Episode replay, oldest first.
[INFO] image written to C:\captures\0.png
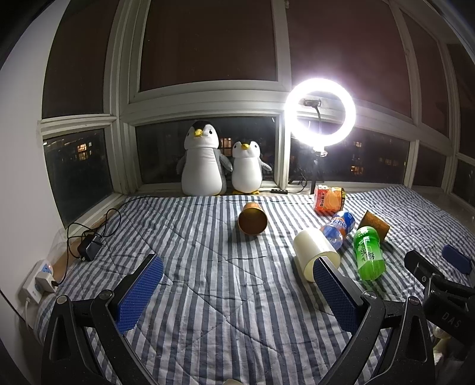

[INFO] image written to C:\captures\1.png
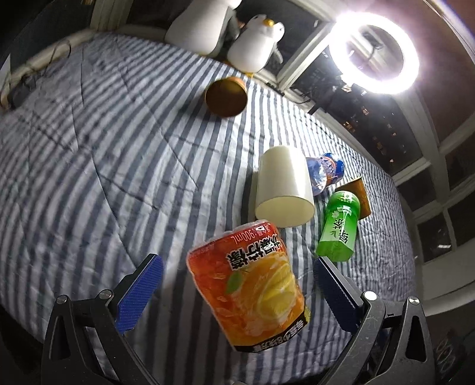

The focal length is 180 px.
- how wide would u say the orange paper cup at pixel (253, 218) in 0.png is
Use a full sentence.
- Edge to edge, the orange paper cup at pixel (253, 218) in 0.png spans 75 millimetres.
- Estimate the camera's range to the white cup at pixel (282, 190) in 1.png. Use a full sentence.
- The depth of the white cup at pixel (282, 190) in 1.png is 199 millimetres.
